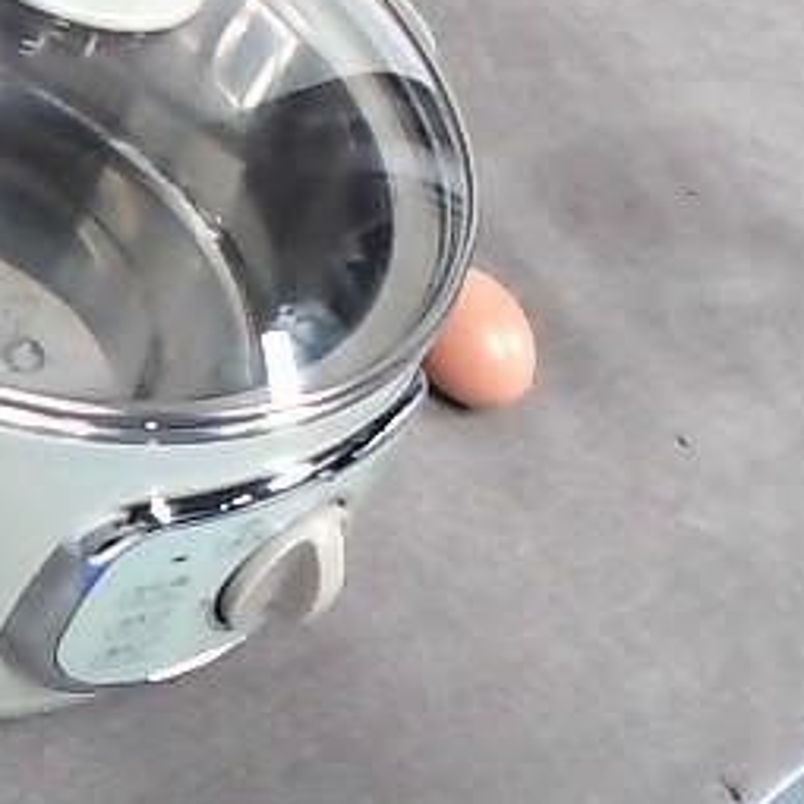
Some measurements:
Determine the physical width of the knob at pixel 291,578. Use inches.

1.3 in

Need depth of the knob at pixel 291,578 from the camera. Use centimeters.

33.7 cm

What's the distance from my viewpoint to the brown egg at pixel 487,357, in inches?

20.9 in

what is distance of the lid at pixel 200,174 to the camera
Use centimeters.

42.9 cm

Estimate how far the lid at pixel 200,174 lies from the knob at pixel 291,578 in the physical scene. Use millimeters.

150 mm

